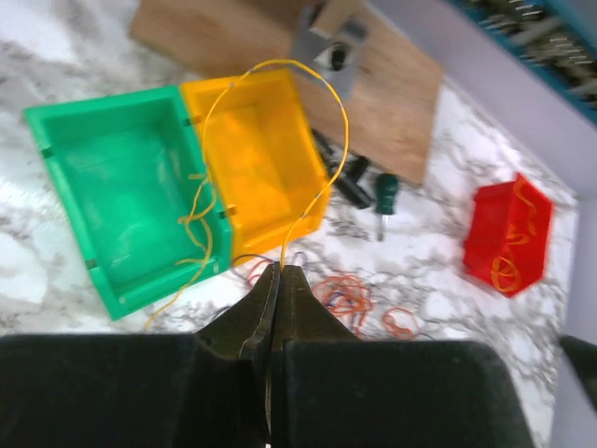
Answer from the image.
<question>how much farther is pixel <343, 309> compared to pixel <189, 254>
I need it in inches.</question>
<answer>roughly 3.8 inches</answer>
<question>Is it the case that pixel <324, 254> is closer to the camera than pixel <522, 58>? Return a boolean.</question>
<answer>false</answer>
<question>Need to know the nearer one: pixel <313, 60> or pixel <429, 265>.</question>
<answer>pixel <313, 60></answer>
<question>Could you estimate how far pixel <469, 147> is from the camera (inches)?</question>
<answer>roughly 25.8 inches</answer>
